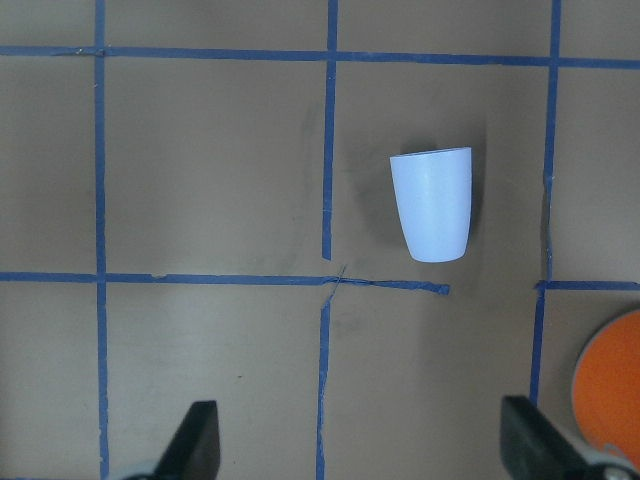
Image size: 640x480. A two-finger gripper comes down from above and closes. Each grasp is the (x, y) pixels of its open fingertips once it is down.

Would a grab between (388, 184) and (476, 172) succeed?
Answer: Yes

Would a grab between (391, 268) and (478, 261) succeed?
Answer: No

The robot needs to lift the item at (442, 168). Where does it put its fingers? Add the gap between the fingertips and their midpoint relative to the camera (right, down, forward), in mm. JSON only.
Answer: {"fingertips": [[388, 211], [477, 203]], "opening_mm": 90, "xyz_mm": [112, -34, 465]}

